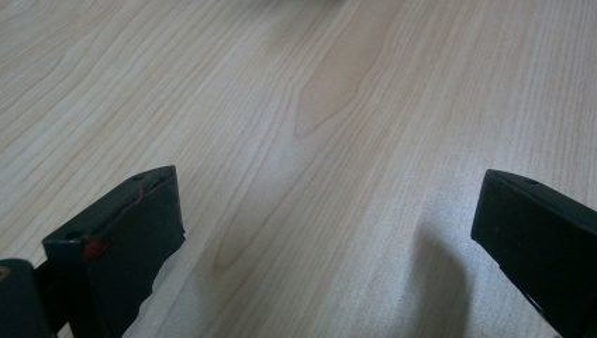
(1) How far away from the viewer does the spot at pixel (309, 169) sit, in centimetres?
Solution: About 12.0 centimetres.
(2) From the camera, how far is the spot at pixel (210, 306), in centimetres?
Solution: About 9.9 centimetres.
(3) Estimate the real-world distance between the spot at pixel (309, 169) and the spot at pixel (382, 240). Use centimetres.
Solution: About 3.8 centimetres.
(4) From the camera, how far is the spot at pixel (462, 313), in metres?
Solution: About 0.095 metres.
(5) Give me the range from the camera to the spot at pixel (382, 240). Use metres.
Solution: About 0.107 metres.
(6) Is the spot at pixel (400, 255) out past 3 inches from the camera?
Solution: Yes.
